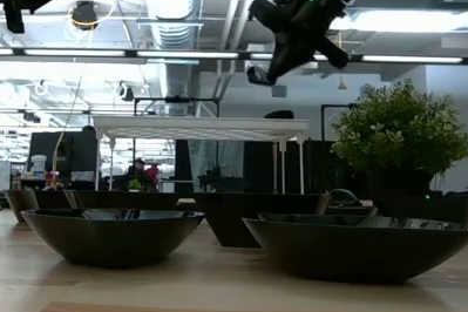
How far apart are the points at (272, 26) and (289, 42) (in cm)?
5.1
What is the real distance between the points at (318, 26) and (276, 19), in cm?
7.5
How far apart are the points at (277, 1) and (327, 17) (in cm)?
8.7
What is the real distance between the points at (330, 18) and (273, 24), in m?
0.09
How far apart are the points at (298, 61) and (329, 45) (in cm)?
6.6
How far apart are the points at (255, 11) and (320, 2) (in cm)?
9.3
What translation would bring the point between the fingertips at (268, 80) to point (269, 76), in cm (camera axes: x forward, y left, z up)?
-0.9, 0.0, 0.4
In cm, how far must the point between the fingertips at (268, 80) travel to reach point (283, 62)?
4.7
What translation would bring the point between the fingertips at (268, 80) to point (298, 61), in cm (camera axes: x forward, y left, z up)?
-3.9, -3.9, 2.2
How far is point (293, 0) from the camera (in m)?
0.59
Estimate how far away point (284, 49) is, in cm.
60.6
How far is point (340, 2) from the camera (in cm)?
55.1
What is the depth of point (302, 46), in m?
0.61
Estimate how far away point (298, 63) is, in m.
0.61
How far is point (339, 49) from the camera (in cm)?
61.1
